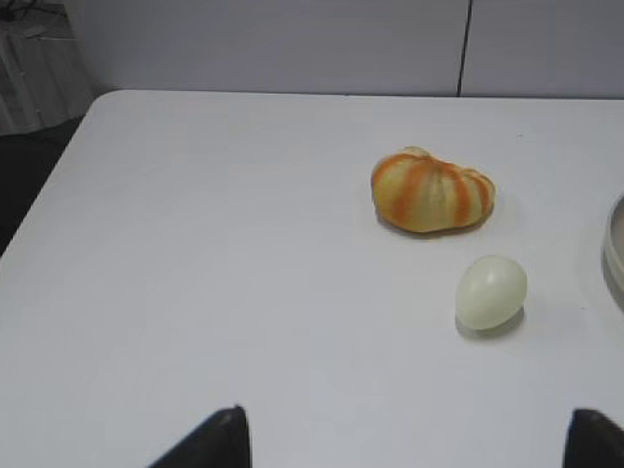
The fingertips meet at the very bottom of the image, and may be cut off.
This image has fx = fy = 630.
1. State whether the egg appears left or right of the gripper. Answer in JSON.
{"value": "right"}
2. In the direction the gripper is pointing, how far off is the egg (centimetres)? Answer in JSON.
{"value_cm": 31.1}
